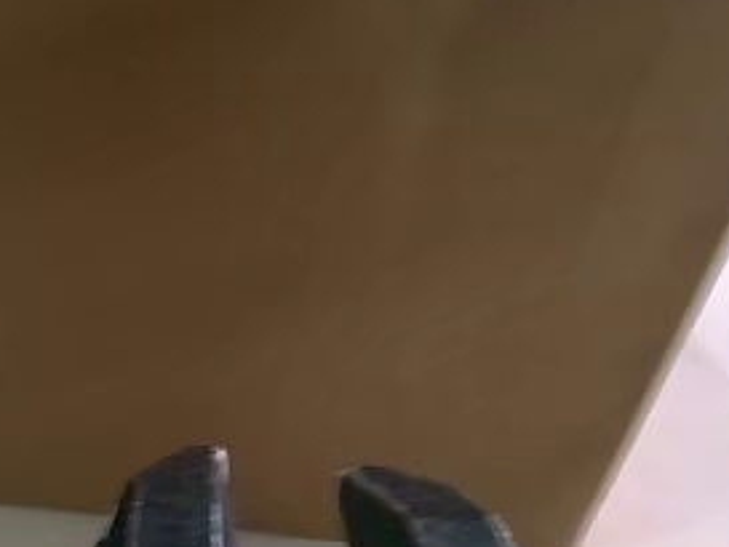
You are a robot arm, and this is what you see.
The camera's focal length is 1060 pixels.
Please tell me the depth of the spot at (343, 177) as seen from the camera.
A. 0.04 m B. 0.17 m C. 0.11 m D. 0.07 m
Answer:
B
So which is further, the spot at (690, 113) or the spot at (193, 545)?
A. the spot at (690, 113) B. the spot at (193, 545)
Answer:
A
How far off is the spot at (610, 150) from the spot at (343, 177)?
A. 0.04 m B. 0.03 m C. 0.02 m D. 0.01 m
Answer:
A
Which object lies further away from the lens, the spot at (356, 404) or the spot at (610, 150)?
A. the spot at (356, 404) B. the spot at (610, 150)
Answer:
A
